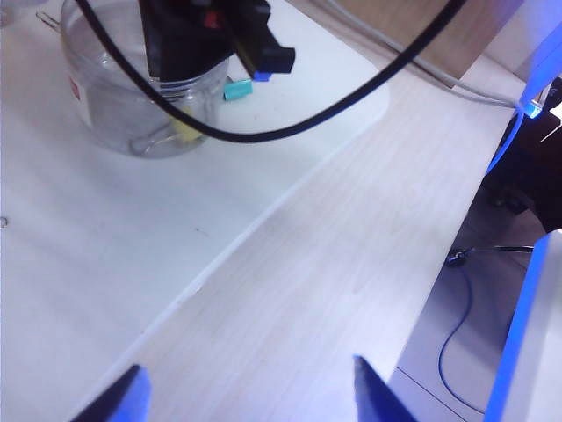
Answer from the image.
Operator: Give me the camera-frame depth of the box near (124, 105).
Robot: Around 25 cm.
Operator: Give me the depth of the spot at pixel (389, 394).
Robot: Around 8 cm.
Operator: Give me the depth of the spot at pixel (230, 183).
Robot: Around 28 cm.
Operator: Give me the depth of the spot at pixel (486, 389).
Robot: Around 121 cm.
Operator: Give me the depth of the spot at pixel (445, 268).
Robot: Around 139 cm.
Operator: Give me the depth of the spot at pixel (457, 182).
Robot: Around 44 cm.
